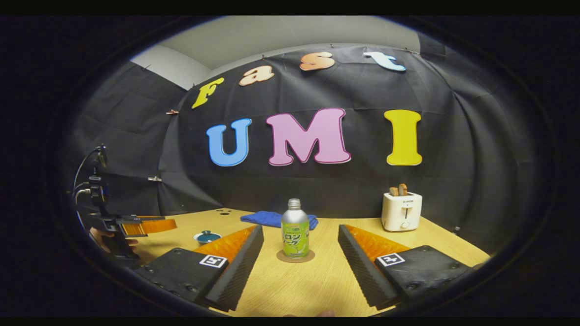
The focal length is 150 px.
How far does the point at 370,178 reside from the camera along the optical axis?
0.563 m

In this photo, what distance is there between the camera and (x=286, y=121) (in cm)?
67.0

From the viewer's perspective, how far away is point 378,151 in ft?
1.792

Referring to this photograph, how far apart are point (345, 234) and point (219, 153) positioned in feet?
2.685

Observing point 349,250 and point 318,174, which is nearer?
point 349,250

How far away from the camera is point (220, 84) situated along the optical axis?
0.776 metres

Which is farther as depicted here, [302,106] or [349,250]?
[302,106]

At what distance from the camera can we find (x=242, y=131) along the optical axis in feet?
2.403

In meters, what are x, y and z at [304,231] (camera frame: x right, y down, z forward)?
(0.031, 0.172, 0.301)

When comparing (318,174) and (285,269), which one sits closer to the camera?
(285,269)

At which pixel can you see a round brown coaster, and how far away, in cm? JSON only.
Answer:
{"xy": [296, 260], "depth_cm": 27.8}

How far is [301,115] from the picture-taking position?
649 mm

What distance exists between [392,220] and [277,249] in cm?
39.8

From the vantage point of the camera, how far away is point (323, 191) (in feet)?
2.068

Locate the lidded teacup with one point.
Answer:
(207,237)

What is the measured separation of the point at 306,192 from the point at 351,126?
0.387m

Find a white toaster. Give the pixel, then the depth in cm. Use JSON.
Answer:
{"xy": [401, 211], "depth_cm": 37.2}

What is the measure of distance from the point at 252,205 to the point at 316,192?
34.8cm

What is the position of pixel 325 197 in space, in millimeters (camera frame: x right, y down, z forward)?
(155, 171, 628)

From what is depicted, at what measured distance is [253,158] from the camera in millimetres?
729
